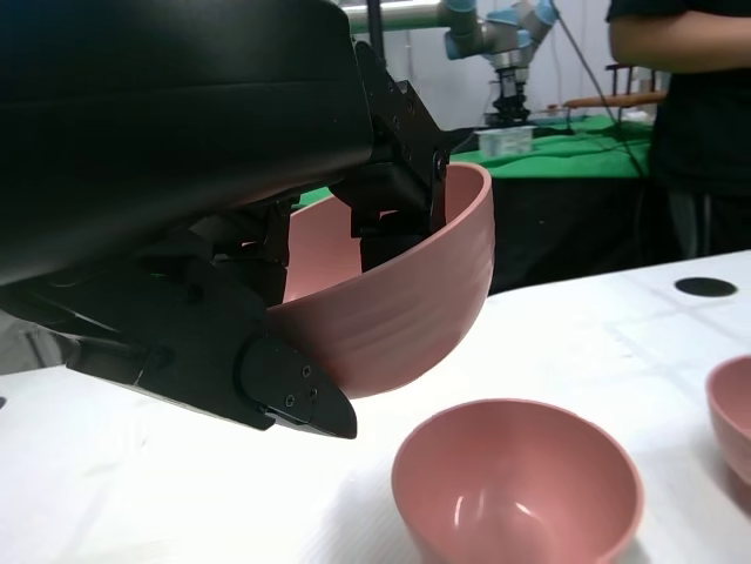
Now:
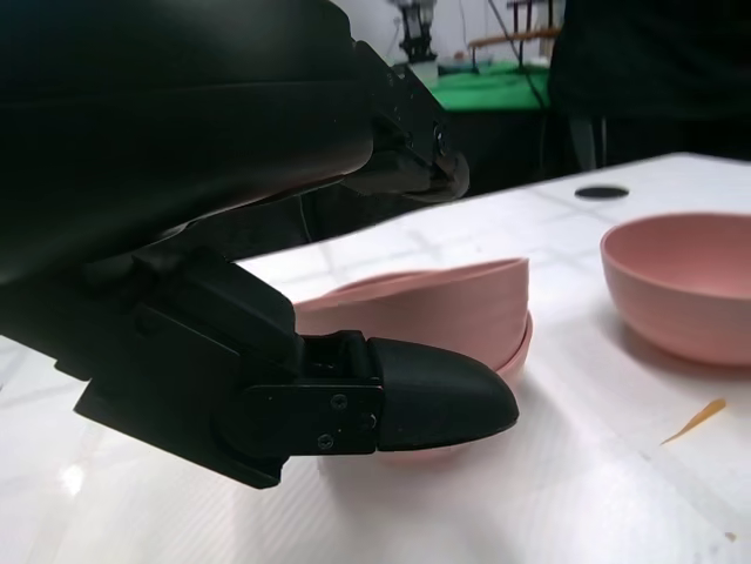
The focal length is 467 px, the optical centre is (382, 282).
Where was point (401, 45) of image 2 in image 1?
[495, 103]
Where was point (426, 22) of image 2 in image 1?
[521, 81]
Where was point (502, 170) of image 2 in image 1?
[593, 239]
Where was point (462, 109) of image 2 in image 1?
[555, 178]
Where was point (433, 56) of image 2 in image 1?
[526, 114]
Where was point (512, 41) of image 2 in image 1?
[608, 106]
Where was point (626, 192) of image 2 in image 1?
[734, 288]
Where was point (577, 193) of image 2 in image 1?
[677, 284]
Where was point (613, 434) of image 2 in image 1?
out of view
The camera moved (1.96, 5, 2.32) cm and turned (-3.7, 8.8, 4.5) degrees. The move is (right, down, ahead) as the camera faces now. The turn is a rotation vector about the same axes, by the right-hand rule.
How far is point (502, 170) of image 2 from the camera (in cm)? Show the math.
In image 1: (593, 239)
Lens distortion: small
Corrected for the turn = (593, 239) rotated by (3.7, -8.8, -4.5) degrees = (508, 198)
Shift in y = 198 - 170 = 28 px
Pixels from centre = 198 - 282 = -84 px
Depth = (focal length × move down - pixels from centre × move ahead) / shift = (467 × 5 - (-84) × 2.32) / 28 = (2335 - (-194.88)) / 28 = 2529.88 / 28 = 90.4 cm
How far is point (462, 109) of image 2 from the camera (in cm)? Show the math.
In image 1: (555, 178)
Lens distortion: small
Corrected for the turn = (555, 178) rotated by (3.7, -8.8, -4.5) degrees = (470, 141)
Shift in y = 141 - 109 = 32 px
Pixels from centre = 141 - 282 = -141 px
Depth = (focal length × move down - pixels from centre × move ahead) / shift = (467 × 5 - (-141) × 2.32) / 32 = (2335 - (-327.12)) / 32 = 2662.12 / 32 = 83.2 cm
